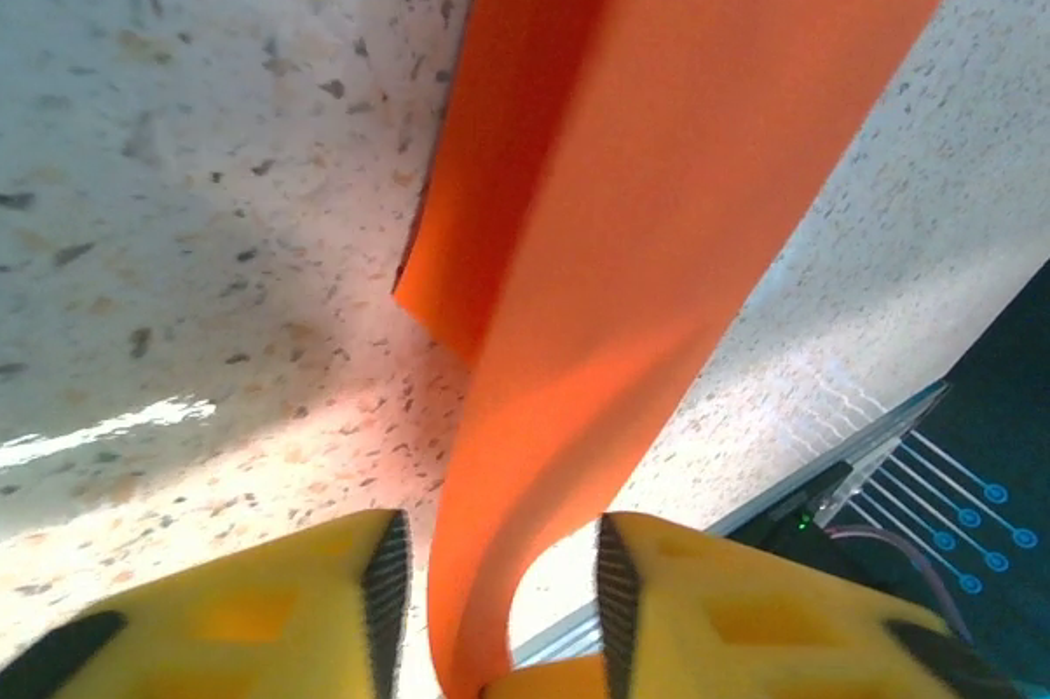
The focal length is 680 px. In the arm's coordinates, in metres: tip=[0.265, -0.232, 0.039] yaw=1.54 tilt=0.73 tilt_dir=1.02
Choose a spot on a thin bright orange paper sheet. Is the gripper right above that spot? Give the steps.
Thin bright orange paper sheet: pixel (684, 42)
Going straight down, the gripper lands at: (386, 396)
Error right in the picture ≈ 0.049 m
Error up in the picture ≈ 0.049 m
Picture right, in the arm's axes = (cos(yaw), sin(yaw)) = (cos(1.54), sin(1.54)) = (0.031, 1.000)
Picture up, in the arm's axes = (-sin(yaw), cos(yaw)) = (-1.000, 0.031)
Move = error right · picture right + error up · picture up = 0.049 · (0.031, 1.000) + 0.049 · (-1.000, 0.031) = (-0.047, 0.051) m
Goal = tip + move = (0.265, -0.232) + (-0.047, 0.051) = (0.218, -0.181) m
Length of the move = √((-0.047)² + 0.051²) = 0.069 m
Lined up (within 0.02 m)? 0.069 ≥ 0.02, so no
